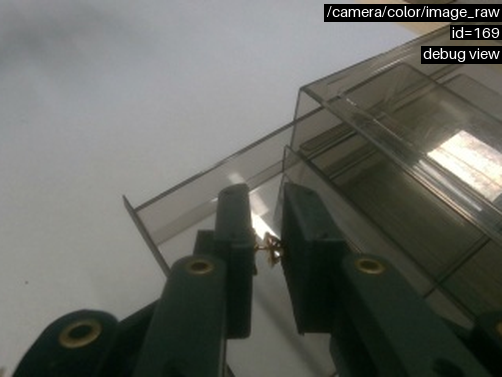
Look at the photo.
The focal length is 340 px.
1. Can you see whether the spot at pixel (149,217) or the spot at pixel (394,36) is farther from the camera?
spot at pixel (394,36)
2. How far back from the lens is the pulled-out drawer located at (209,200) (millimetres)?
233
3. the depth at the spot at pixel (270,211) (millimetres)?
230
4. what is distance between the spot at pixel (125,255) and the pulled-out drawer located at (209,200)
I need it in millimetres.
65
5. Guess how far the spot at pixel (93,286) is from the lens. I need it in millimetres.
192
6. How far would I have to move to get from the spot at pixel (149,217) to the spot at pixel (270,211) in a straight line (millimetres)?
80
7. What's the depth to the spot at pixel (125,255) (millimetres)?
205
